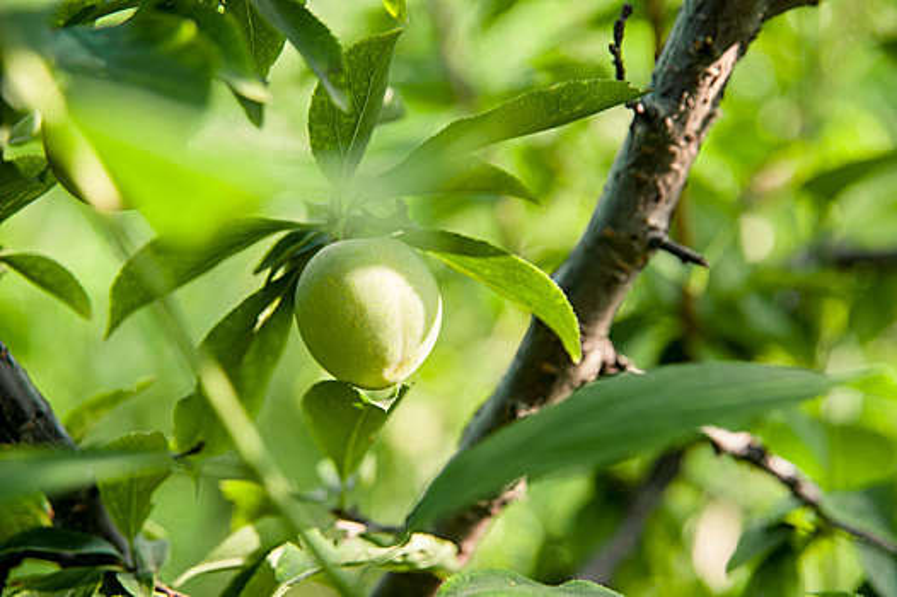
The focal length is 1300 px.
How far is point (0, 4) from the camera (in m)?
0.245
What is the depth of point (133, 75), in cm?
25.5
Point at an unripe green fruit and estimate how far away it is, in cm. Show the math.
Location: (369, 311)
Endpoints: (340, 241), (398, 382)
Span in pixels = sqrt((398 - 340)**2 + (382 - 241)**2) = 152 px
Physical span ~ 3.9 cm
Distance = focal length * physical span / span in pixels = 1300 * 3.9 / 152 = 33.4 cm
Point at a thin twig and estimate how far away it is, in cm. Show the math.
Location: (676, 249)
Endpoints: (648, 237), (708, 265)
Span in pixels = sqrt((708 - 648)**2 + (265 - 237)**2) = 66 px
Physical span ~ 1.9 cm
Distance = focal length * physical span / span in pixels = 1300 * 1.9 / 66 = 37.4 cm
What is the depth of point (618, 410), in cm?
26.3
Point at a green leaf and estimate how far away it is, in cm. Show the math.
Location: (613, 425)
Endpoints: (411, 514), (821, 374)
Span in pixels = sqrt((821 - 411)**2 + (514 - 374)**2) = 433 px
Physical span ~ 8.8 cm
Distance = focal length * physical span / span in pixels = 1300 * 8.8 / 433 = 26.4 cm
